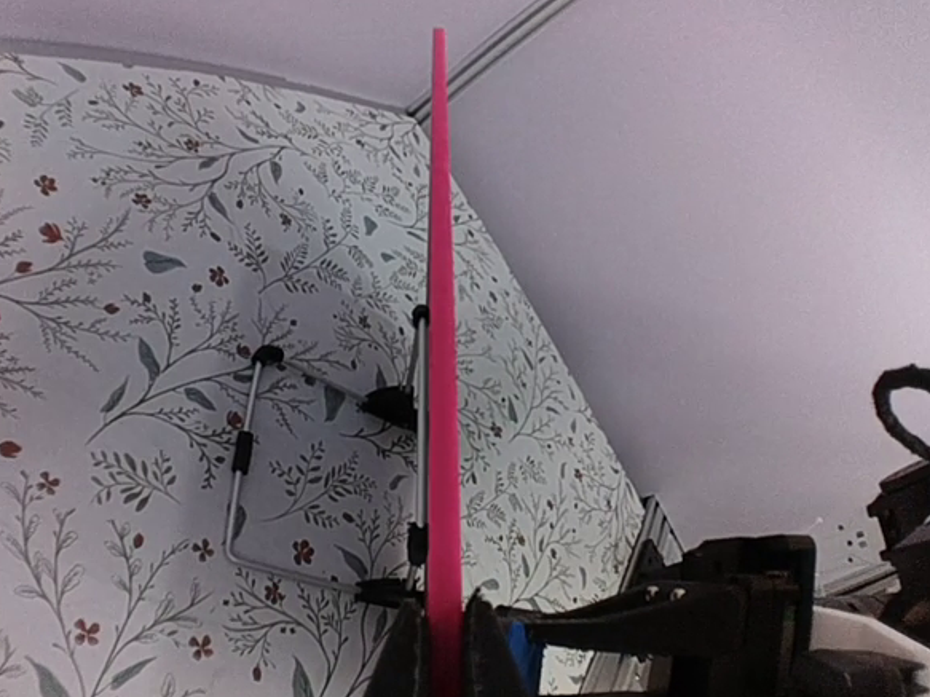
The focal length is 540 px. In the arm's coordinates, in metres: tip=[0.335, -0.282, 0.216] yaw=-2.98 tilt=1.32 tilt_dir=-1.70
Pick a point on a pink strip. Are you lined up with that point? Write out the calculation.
Pink strip: at (445, 512)
Going straight down, the gripper lands at: (445, 621)
Error right in the image ≈ -0.004 m
Error up in the image ≈ 0.021 m
Image right, in the arm's axes = (cos(yaw), sin(yaw)) = (cos(-2.98), sin(-2.98)) = (-0.987, -0.161)
Image up, in the arm's axes = (-sin(yaw), cos(yaw)) = (0.161, -0.987)
Move = error right × image right + error up × image up = -0.004 × (-0.987, -0.161) + 0.021 × (0.161, -0.987) = (0.007, -0.020) m
New position = tip + move = (0.335, -0.282) + (0.007, -0.020) = (0.342, -0.302) m
Length of the move = √(0.007² + (-0.020)²) = 0.021 m
Lined up (within 0.02 m)? 0.021 ≥ 0.02, so no
